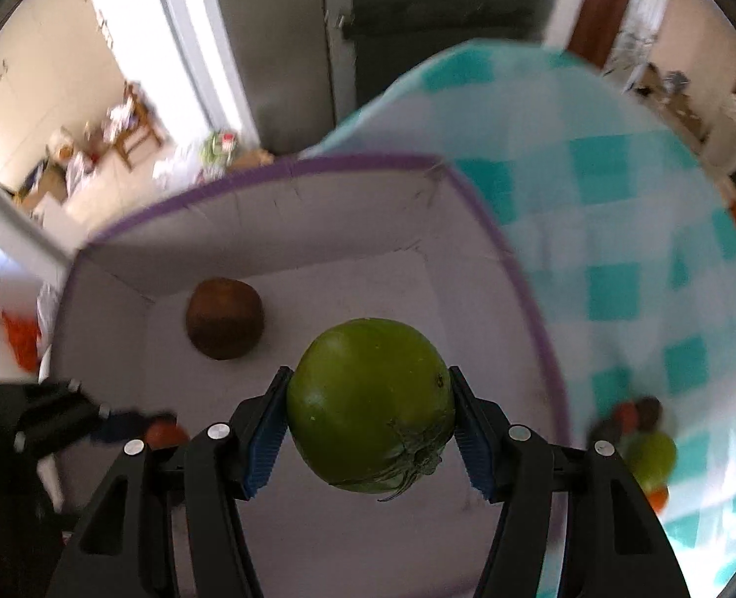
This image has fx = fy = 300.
Q1. Could you estimate how far the point @ (370, 404) is from the camera? Measure in cm. Reply in plain English.
A1. Approximately 8.1 centimeters.

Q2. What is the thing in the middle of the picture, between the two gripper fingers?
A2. It is a round green fruit that looks like an unripe tomato or a persimmon.

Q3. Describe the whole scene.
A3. A two-fingered black gripper holds a round green fruit with a withered calyx above a pale, purple-rimmed container. A brown round object sits inside the container, and a teal and white checked cloth lies beside it with a few small fruit-like items on it. The background is a cluttered room with tiled surfaces and a dark metallic cabinet or appliance.

Q4. Quick one: depth of the checked table @ (613, 227)? Measure in cm. Reply in plain English.
A4. I'd estimate 18.5 centimeters.

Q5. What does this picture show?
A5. A robotic gripper is holding a green fruit over a pale container with a purple rim, next to a checked tablecloth.

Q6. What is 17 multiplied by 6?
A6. It is 102.

